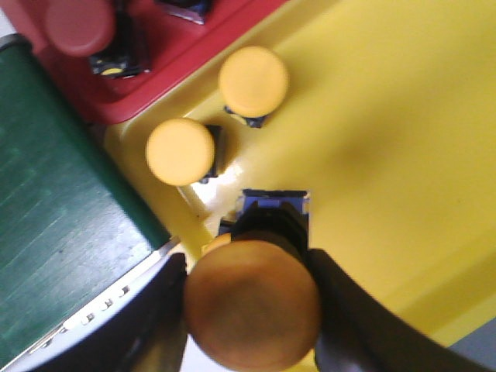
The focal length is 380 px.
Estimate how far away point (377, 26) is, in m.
0.276
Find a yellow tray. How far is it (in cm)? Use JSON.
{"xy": [387, 154], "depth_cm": 28.2}
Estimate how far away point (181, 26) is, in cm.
28.5
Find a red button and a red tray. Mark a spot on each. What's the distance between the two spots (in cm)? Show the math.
Red button: pixel (78, 24), depth: about 21.4 cm
Red tray: pixel (178, 57), depth: about 28.4 cm
Gap in the image plane: about 4.3 cm
Depth gap = 28.4 - 21.4 = 7.0 cm
Distance = sqrt(gap in the image plane^2 + depth gap^2) = sqrt(4.3^2 + 7.0^2) = 8.2 cm
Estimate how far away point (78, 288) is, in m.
0.231
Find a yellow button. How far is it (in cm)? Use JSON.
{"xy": [252, 304], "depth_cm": 9.0}
